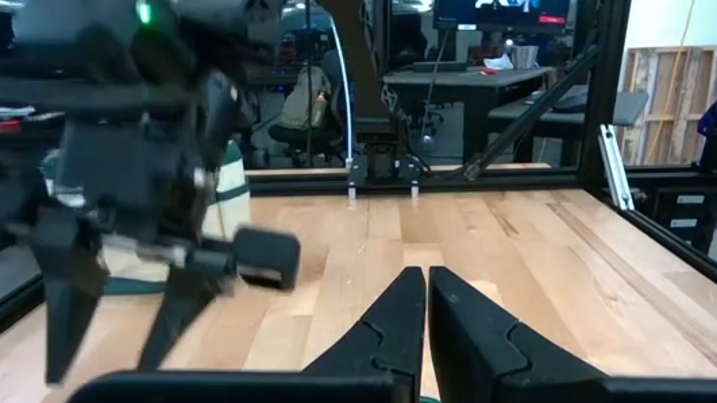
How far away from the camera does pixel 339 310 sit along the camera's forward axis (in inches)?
16.82

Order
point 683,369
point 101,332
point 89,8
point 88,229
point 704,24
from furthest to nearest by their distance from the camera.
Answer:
point 704,24 → point 101,332 → point 683,369 → point 88,229 → point 89,8

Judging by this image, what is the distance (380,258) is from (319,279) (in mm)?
84

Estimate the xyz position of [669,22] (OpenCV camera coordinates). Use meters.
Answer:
(2.004, -1.159, 2.704)

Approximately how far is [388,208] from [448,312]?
60.9 cm

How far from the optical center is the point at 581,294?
1.411 feet

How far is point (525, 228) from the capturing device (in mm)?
590

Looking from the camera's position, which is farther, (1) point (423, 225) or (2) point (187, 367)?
(1) point (423, 225)

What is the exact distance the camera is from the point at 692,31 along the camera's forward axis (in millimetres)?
2717

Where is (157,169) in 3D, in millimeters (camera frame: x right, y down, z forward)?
(-94, -15, 210)

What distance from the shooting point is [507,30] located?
1.329m

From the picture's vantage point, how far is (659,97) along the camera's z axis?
2.865 metres

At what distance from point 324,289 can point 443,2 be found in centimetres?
101.8

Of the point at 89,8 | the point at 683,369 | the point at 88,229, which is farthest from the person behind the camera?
the point at 683,369

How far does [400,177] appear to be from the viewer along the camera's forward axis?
756mm

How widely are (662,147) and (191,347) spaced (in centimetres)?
348.6

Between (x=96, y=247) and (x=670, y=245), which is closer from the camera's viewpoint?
(x=96, y=247)

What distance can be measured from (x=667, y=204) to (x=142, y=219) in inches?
32.56

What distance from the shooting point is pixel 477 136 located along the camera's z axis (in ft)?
4.050

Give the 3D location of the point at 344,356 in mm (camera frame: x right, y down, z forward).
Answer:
(-2, 22, 62)

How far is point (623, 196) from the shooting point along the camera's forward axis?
25.35 inches

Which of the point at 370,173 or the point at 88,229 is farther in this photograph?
the point at 370,173

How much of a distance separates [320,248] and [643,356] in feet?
1.190
